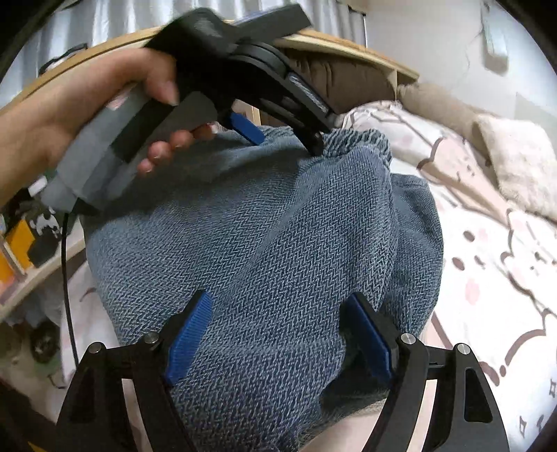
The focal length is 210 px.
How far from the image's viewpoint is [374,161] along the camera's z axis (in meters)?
0.149

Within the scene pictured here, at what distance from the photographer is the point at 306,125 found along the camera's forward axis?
133 millimetres

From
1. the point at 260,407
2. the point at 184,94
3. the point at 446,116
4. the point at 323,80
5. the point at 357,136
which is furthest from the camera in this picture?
the point at 446,116

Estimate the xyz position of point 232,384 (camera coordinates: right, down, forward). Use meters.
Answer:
(-0.021, 0.062, 0.074)

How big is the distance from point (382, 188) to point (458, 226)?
266 millimetres

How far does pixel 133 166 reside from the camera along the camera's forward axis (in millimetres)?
101

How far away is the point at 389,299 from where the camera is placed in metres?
0.109

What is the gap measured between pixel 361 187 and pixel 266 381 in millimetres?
128

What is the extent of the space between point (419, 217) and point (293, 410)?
166 millimetres

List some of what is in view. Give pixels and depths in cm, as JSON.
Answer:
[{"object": "bunched blue fabric", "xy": [264, 236], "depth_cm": 13.0}]

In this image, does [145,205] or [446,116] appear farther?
[446,116]

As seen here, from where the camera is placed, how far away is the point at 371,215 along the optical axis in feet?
0.406

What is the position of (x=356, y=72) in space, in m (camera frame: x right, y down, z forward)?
(0.233, -0.511, 0.483)

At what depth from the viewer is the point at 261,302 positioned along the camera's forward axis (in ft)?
0.344

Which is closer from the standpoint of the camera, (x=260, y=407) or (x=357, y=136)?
(x=260, y=407)

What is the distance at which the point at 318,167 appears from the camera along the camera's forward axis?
0.164 m

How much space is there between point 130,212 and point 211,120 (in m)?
0.101

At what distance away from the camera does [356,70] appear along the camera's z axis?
0.478 meters
